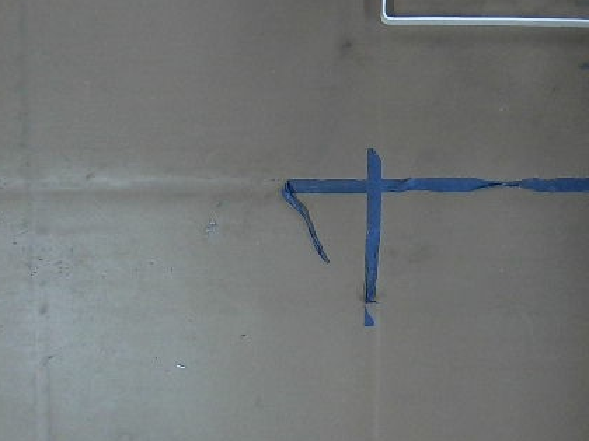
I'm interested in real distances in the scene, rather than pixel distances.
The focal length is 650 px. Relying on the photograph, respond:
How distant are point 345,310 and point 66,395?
0.220 m

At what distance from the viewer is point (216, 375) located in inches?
18.81

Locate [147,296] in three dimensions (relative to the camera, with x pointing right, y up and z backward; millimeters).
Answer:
(-108, -56, -477)

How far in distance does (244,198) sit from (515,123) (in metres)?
0.197

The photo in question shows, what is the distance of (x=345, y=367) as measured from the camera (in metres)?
0.474

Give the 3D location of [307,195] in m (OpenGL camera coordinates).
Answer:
(0.009, 0.018, -0.470)

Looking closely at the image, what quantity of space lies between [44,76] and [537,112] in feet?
1.151

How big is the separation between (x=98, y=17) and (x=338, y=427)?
345 mm

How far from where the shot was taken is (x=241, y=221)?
473 mm

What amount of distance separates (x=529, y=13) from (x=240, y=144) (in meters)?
0.218

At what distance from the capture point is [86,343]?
1.576 ft

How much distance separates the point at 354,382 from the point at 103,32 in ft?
1.021

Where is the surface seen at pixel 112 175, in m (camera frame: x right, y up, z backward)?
(-0.132, 0.033, -0.474)

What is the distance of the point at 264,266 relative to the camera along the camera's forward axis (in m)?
0.473

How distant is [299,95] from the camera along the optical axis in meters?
0.468

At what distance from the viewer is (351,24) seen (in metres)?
0.464

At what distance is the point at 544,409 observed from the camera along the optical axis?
47.1 cm

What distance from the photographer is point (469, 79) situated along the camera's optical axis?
0.463 m
